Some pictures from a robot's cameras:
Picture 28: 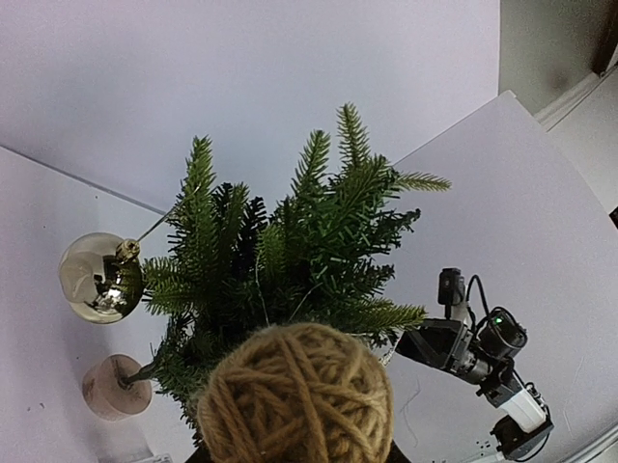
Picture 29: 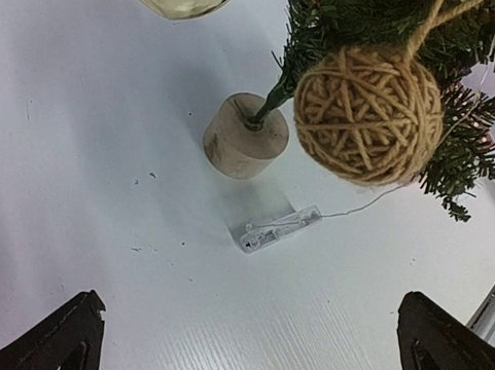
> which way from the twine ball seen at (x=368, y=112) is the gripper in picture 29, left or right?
Left.
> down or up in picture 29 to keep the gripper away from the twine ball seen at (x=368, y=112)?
Down.
